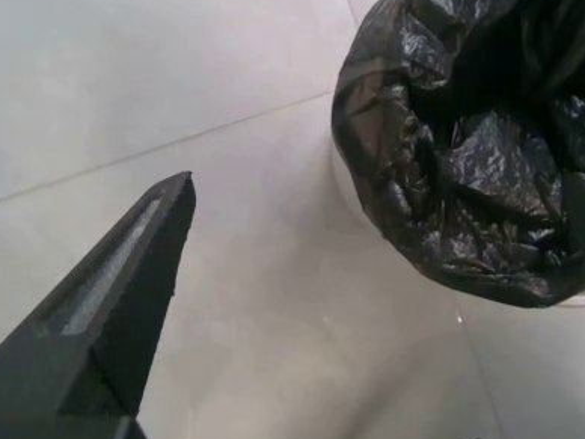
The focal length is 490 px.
**Question:** Check whether the spot at (523, 396) lies at a greater depth than the spot at (290, 135).
[A] Yes
[B] No
**Answer:** A

**Question:** Estimate the camera's range to the spot at (358, 429).
[A] 900 millimeters
[B] 502 millimeters
**Answer:** B

**Question:** Along the viewing direction, how far away is the spot at (9, 294)?
[A] 4707 millimeters
[B] 2157 millimeters
[C] 453 millimeters
[D] 988 millimeters
**Answer:** C

**Question:** At what distance from the camera does the spot at (166, 56) appear?
[A] 1860 millimeters
[B] 937 millimeters
[C] 3693 millimeters
[D] 472 millimeters
**Answer:** D

**Question:** Depth of the spot at (297, 168) from the viewer?
[A] 495 millimeters
[B] 722 millimeters
[C] 1054 millimeters
**Answer:** A

**Question:** Please compute the straight-line distance between the spot at (297, 168) and the spot at (166, 56).
[A] 271 millimeters
[B] 451 millimeters
[C] 162 millimeters
[D] 97 millimeters
**Answer:** C

**Question:** What is the direct line distance between the spot at (246, 8) and the spot at (358, 429)?
[A] 436 millimeters
[B] 949 millimeters
[C] 200 millimeters
**Answer:** A

